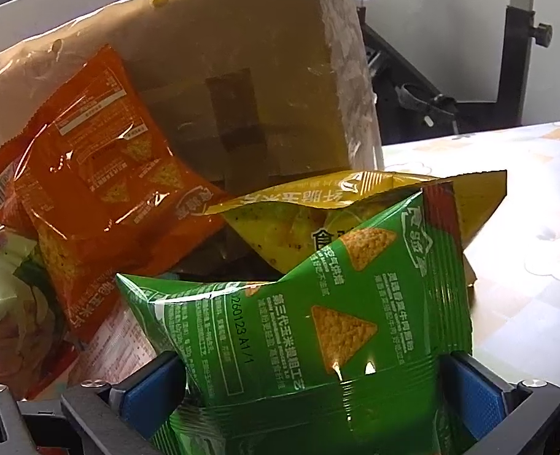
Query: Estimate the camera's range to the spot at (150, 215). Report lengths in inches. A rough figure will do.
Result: 11 in.
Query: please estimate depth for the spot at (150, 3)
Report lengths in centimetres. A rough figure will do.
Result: 26 cm.
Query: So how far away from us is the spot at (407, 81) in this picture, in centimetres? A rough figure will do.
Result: 118 cm.
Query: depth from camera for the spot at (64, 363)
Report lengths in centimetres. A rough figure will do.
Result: 27 cm.
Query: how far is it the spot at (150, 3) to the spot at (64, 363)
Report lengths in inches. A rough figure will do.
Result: 9 in.
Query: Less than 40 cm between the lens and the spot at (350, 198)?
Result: Yep.
